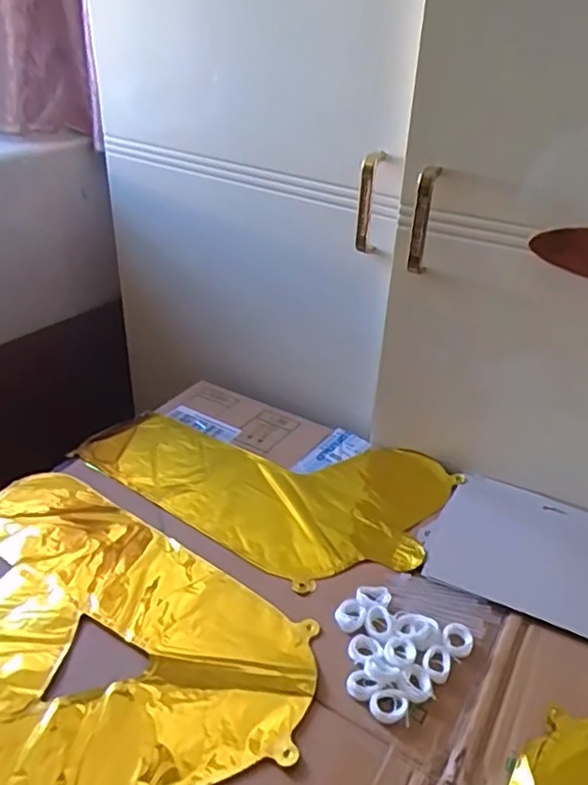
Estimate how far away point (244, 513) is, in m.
0.681
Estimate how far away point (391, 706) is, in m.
0.451
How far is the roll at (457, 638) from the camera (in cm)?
50.6
